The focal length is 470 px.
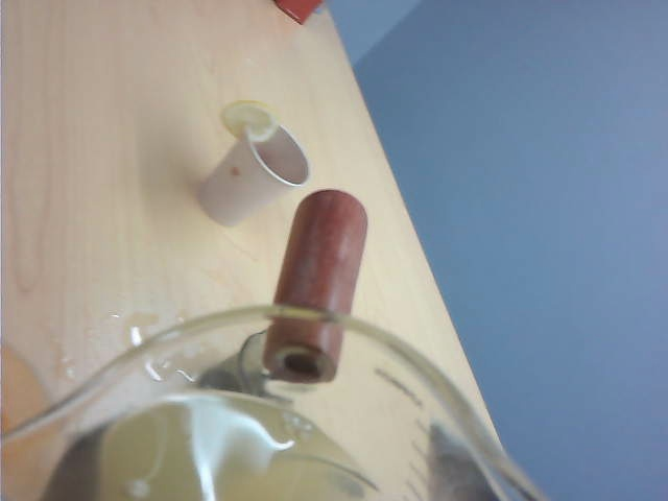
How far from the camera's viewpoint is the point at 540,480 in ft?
4.91

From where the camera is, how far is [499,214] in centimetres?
175.0

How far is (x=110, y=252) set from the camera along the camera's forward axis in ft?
1.19

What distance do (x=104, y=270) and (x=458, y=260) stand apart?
63.15 inches

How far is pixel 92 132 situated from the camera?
1.335ft

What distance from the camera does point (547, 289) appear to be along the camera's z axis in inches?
62.23

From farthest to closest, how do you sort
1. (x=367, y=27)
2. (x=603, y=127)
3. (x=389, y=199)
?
1. (x=367, y=27)
2. (x=603, y=127)
3. (x=389, y=199)

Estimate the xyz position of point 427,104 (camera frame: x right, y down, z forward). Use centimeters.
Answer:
(38.6, -63.6, 209.9)

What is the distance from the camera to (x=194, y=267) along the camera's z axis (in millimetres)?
414

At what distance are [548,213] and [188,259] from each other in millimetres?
1484

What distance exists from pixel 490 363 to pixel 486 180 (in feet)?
2.23

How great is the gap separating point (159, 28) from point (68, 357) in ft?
1.35

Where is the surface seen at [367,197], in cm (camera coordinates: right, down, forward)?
(4.4, -8.0, 73.8)

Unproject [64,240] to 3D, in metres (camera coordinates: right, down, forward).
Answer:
(-0.196, -0.006, 0.339)

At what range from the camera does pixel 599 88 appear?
159.5cm

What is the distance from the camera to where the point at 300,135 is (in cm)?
67.5

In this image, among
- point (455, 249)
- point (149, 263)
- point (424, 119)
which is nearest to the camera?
point (149, 263)

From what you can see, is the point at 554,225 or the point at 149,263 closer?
the point at 149,263

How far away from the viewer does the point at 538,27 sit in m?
1.80

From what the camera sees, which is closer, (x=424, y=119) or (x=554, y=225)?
(x=554, y=225)

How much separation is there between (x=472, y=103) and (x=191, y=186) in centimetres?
170.1

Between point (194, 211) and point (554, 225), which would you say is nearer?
point (194, 211)

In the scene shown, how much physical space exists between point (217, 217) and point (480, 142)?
5.260ft
